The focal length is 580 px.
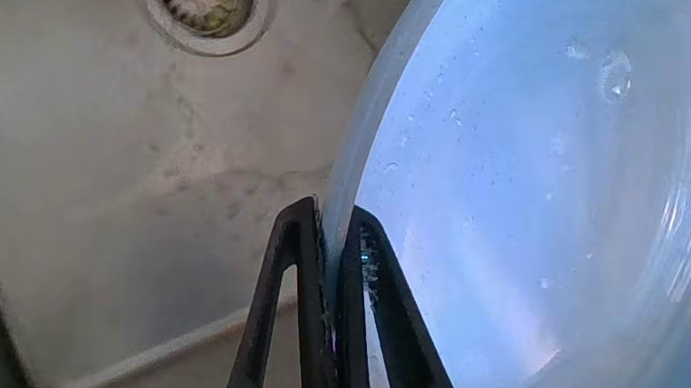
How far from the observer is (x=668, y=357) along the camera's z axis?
0.713 feet

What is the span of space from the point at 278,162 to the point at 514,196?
34.0 centimetres

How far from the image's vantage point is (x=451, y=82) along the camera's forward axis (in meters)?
0.150

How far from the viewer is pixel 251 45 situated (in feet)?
1.674

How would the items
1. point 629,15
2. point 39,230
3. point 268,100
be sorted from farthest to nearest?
1. point 268,100
2. point 39,230
3. point 629,15

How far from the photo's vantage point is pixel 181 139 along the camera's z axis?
18.43 inches

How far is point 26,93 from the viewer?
41.7 cm

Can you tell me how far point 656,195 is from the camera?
21.7 cm

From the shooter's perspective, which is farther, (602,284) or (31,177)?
(31,177)

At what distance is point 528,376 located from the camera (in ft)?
0.679

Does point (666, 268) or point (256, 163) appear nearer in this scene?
point (666, 268)

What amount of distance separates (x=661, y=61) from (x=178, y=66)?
14.54 inches

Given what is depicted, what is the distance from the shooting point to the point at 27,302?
39.3 centimetres

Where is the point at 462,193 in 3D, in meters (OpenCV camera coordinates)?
(0.032, 0.000, 0.170)

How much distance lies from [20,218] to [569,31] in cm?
38.3

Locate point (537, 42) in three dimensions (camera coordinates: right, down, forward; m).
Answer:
(0.050, -0.040, 0.167)

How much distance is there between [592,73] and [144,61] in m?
0.371

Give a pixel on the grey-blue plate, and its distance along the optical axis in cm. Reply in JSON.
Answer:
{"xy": [573, 212], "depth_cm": 20.2}
